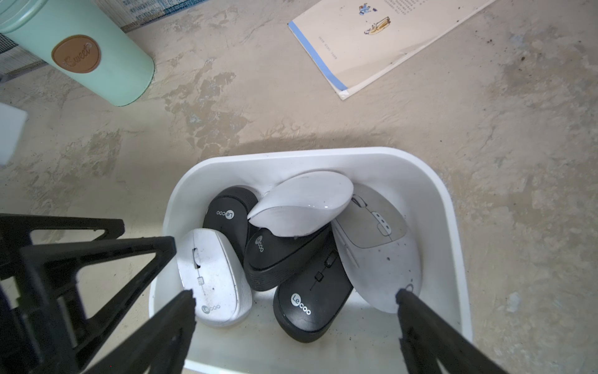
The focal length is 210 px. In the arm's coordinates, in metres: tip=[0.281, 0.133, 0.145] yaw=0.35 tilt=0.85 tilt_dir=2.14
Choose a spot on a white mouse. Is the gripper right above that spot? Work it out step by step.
White mouse: pixel (377, 246)
Spot straight below the gripper: (324, 288)
Gap right in the image ≈ 0.047 m
Gap up in the image ≈ 0.032 m
Image right, in the arm's axes = (cos(yaw), sin(yaw)) = (cos(0.35), sin(0.35)) = (0.939, 0.343)
Image up, in the arm's axes = (-sin(yaw), cos(yaw)) = (-0.343, 0.939)
Move = gap right · image right + gap up · image up = 0.047 · (0.939, 0.343) + 0.032 · (-0.343, 0.939) = (0.033, 0.046) m
Target = tip + move = (0.281, 0.133) + (0.033, 0.046) = (0.314, 0.179) m
Length of the move = √(0.033² + 0.046²) = 0.057 m
Lined up (within 0.02 m)? 0.057 ≥ 0.02, so no
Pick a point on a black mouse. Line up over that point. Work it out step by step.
Black mouse: pixel (310, 298)
Spot straight below the gripper: (324, 288)
Gap right in the image ≈ -0.012 m
Gap up in the image ≈ -0.007 m
Image right, in the arm's axes = (cos(yaw), sin(yaw)) = (cos(0.35), sin(0.35)) = (0.939, 0.343)
Image up, in the arm's axes = (-sin(yaw), cos(yaw)) = (-0.343, 0.939)
Move = gap right · image right + gap up · image up = -0.012 · (0.939, 0.343) + (-0.007) · (-0.343, 0.939) = (-0.009, -0.011) m
Target = tip + move = (0.281, 0.133) + (-0.009, -0.011) = (0.272, 0.122) m
Length of the move = √((-0.009)² + (-0.011)²) = 0.014 m
Lined up before moving (within 0.02 m)? 0.014 < 0.02, so yes
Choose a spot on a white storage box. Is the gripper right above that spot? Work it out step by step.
White storage box: pixel (360, 342)
Spot straight below the gripper: (324, 288)
Gap right in the image ≈ 0.028 m
Gap up in the image ≈ -0.044 m
Image right, in the arm's axes = (cos(yaw), sin(yaw)) = (cos(0.35), sin(0.35)) = (0.939, 0.343)
Image up, in the arm's axes = (-sin(yaw), cos(yaw)) = (-0.343, 0.939)
Move = gap right · image right + gap up · image up = 0.028 · (0.939, 0.343) + (-0.044) · (-0.343, 0.939) = (0.041, -0.032) m
Target = tip + move = (0.281, 0.133) + (0.041, -0.032) = (0.322, 0.101) m
Length of the move = √(0.041² + (-0.032)²) = 0.052 m
Lined up (within 0.02 m)? 0.052 ≥ 0.02, so no
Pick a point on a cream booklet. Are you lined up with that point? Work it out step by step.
Cream booklet: pixel (358, 38)
Spot straight below the gripper: (324, 288)
Gap right in the image ≈ 0.058 m
Gap up in the image ≈ 0.292 m
Image right, in the arm's axes = (cos(yaw), sin(yaw)) = (cos(0.35), sin(0.35)) = (0.939, 0.343)
Image up, in the arm's axes = (-sin(yaw), cos(yaw)) = (-0.343, 0.939)
Move = gap right · image right + gap up · image up = 0.058 · (0.939, 0.343) + 0.292 · (-0.343, 0.939) = (-0.046, 0.294) m
Target = tip + move = (0.281, 0.133) + (-0.046, 0.294) = (0.235, 0.427) m
Length of the move = √((-0.046)² + 0.294²) = 0.298 m
Lined up (within 0.02 m)? 0.298 ≥ 0.02, so no
